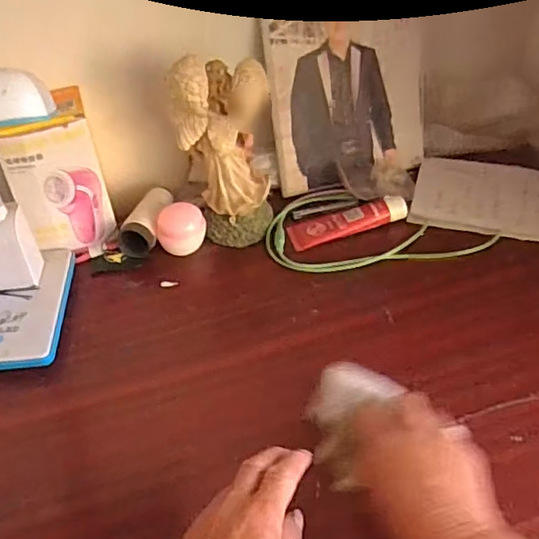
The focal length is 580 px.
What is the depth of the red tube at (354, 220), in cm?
68.6
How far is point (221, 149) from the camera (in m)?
0.60
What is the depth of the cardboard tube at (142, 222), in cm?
70.8
